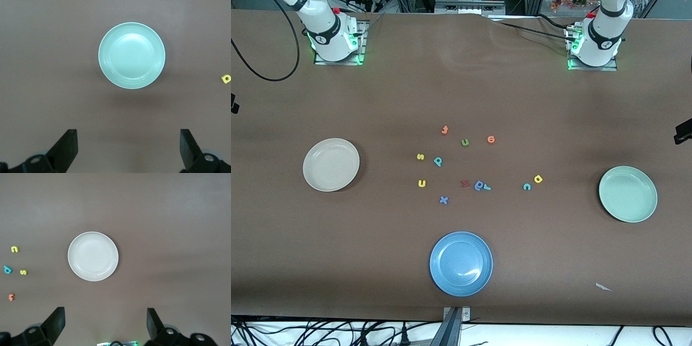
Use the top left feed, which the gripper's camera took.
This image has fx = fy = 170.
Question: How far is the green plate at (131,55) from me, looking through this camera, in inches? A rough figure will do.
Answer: 21 inches

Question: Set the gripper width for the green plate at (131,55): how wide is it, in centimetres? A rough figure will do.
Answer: 20 centimetres

